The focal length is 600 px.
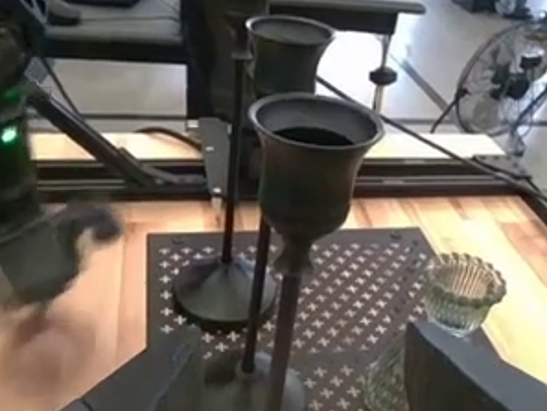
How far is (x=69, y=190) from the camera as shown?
0.716 meters

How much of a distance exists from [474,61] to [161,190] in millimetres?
2330

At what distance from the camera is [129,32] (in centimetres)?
108.3

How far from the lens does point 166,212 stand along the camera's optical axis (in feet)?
2.349

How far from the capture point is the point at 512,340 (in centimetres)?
58.6

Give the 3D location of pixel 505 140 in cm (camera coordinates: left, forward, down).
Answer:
(-112.2, 296.3, -30.8)

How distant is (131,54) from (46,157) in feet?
1.210

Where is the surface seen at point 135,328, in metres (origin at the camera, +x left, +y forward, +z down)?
(0.130, 0.551, 0.116)

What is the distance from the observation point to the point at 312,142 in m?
0.158

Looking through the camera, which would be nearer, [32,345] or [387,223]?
[32,345]

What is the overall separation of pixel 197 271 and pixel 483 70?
104.42 inches

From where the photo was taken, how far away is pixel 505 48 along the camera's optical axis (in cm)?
273.9

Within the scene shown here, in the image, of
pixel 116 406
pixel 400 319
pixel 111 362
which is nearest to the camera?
pixel 116 406

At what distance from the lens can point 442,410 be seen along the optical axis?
0.089 metres

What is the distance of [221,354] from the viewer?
0.348 meters

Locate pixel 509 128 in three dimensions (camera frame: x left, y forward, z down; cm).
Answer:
(-113.2, 294.6, -36.8)

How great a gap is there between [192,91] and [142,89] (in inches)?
84.31

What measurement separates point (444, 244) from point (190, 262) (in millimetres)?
392

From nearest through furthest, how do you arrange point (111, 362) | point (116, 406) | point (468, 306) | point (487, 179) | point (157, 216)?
point (116, 406), point (468, 306), point (111, 362), point (157, 216), point (487, 179)

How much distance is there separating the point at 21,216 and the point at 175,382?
0.400 metres

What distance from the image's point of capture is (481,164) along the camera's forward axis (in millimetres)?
852

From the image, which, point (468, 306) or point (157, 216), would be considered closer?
point (468, 306)

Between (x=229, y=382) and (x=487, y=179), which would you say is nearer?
(x=229, y=382)
